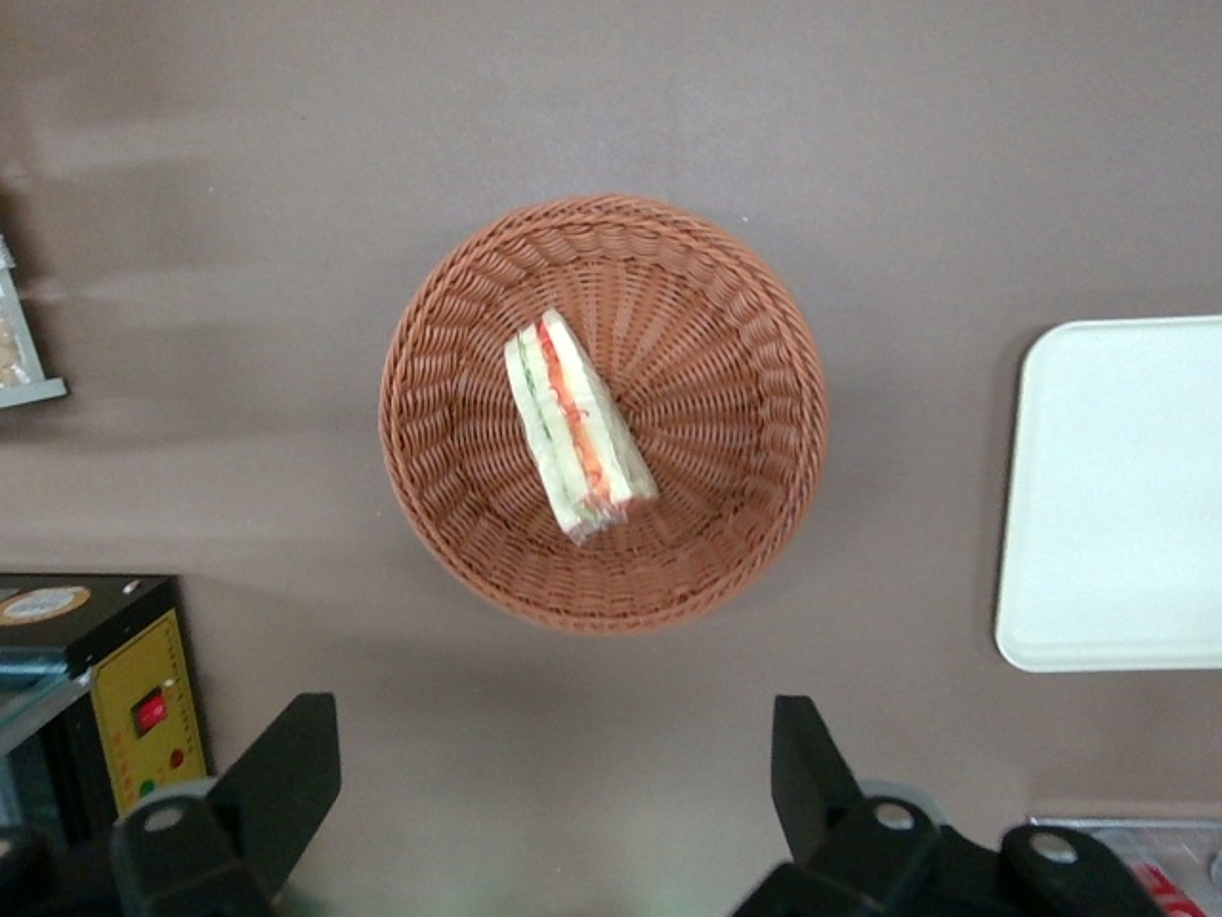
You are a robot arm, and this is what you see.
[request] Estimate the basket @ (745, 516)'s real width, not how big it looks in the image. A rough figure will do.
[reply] 29 centimetres
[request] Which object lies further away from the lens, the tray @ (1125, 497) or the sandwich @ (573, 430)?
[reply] the tray
